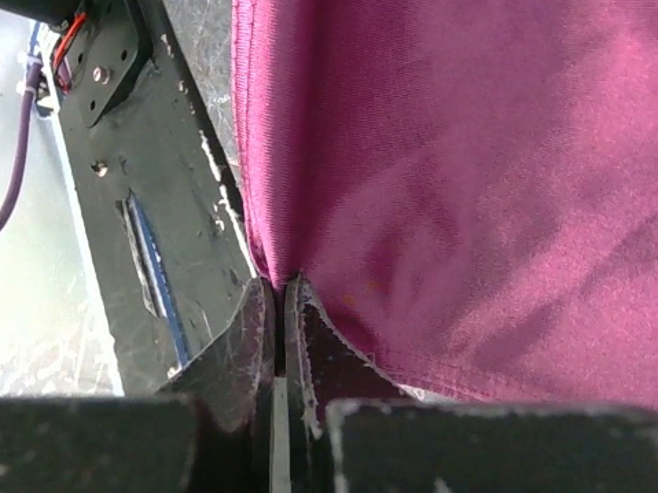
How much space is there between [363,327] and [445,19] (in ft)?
0.307

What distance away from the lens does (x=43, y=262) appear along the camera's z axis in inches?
15.08

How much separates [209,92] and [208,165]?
0.116ft

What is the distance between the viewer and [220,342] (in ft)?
0.331

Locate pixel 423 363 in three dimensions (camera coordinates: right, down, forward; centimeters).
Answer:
(2.7, 3.4, 17.8)

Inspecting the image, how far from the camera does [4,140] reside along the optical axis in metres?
0.456

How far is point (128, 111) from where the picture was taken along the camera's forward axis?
0.320 m

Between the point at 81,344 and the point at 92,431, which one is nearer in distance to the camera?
the point at 92,431

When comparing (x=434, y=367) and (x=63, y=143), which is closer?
(x=434, y=367)

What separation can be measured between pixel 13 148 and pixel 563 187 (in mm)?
420

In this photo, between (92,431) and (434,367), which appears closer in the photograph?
(92,431)

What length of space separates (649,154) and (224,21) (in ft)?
0.630

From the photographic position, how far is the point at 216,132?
26.8 centimetres

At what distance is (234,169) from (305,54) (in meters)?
0.110

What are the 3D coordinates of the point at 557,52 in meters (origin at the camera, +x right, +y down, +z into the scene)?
(0.061, -0.052, 0.161)

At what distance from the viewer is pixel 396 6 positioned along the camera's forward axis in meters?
0.173

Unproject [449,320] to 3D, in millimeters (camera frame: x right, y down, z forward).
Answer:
(35, 21, 176)

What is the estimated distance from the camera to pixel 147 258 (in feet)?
0.957

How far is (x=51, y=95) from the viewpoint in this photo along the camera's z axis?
0.389 meters

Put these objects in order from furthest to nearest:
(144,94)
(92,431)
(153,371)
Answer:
(144,94), (153,371), (92,431)

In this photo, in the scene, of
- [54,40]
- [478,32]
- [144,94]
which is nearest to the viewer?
[478,32]

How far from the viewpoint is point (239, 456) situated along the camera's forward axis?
1.85 inches

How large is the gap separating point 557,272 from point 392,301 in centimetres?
4.6
